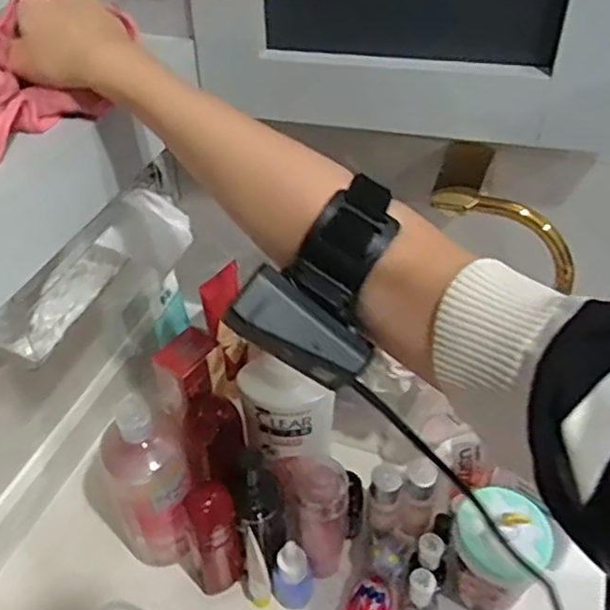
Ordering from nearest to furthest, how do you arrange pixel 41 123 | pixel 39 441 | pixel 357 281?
pixel 357 281 → pixel 41 123 → pixel 39 441

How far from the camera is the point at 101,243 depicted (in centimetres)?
47.0

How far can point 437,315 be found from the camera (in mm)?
294

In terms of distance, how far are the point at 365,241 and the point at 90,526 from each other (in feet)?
1.512

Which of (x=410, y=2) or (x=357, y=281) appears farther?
(x=410, y=2)

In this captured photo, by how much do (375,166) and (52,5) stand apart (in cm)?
27.7

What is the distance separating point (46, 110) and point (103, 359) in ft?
1.190

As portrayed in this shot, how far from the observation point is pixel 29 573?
595 millimetres

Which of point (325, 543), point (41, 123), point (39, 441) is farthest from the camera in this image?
point (39, 441)

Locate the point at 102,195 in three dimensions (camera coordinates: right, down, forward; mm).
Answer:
(-132, -72, 411)

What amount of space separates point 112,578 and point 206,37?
0.483 metres

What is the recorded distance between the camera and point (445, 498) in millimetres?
602

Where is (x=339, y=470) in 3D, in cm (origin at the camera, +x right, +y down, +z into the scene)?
(2.5, 13.0, 55.1)

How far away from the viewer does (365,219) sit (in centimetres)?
31.7

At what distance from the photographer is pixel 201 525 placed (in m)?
0.529

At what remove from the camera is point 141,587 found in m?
0.611

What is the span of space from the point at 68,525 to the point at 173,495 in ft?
0.511

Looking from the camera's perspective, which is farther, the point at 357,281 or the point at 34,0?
the point at 34,0

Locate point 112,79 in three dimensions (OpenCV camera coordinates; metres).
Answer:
(-0.108, -0.127, 0.349)

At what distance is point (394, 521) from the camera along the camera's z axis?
1.995ft

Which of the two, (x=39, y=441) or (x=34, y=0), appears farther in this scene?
(x=39, y=441)

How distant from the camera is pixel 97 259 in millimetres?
494

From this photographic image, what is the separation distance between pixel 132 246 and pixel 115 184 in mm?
95
